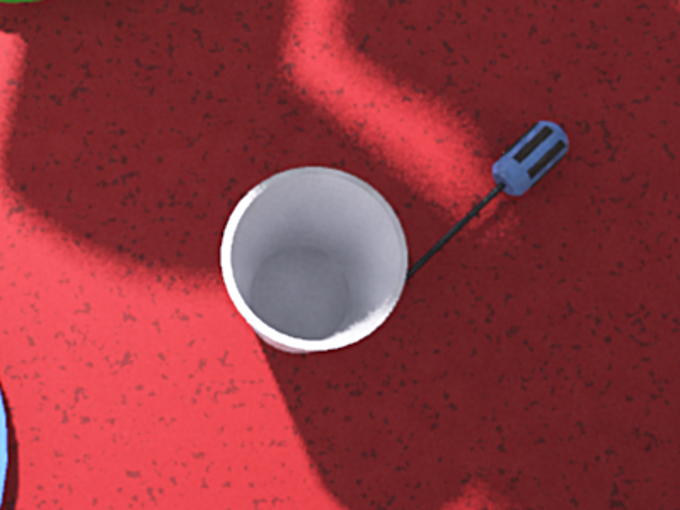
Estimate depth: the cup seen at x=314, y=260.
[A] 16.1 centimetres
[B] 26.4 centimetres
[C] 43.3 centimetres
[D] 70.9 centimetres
[D]
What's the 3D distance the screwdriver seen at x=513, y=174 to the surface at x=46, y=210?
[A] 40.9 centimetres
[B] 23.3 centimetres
[B]
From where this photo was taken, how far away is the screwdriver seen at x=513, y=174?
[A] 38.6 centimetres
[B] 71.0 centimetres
[B]
